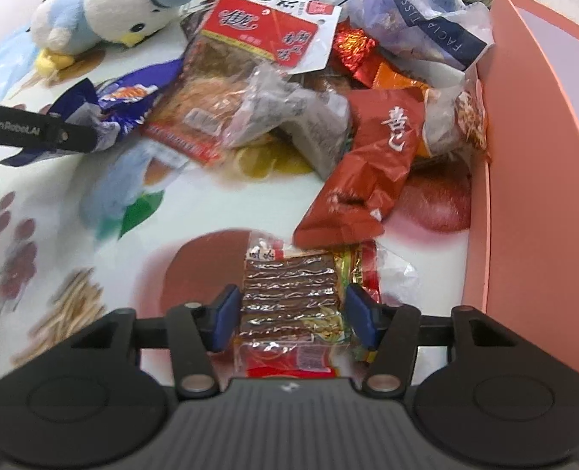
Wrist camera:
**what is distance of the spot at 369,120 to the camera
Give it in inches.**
approx. 8.3 in

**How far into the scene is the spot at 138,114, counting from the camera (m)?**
approx. 0.226 m

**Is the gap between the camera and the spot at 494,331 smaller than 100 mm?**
yes

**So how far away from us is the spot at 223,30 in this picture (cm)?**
approx. 24.3 cm

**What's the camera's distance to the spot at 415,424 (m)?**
approx. 0.047 m

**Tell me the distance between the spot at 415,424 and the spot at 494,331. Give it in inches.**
approx. 1.7 in

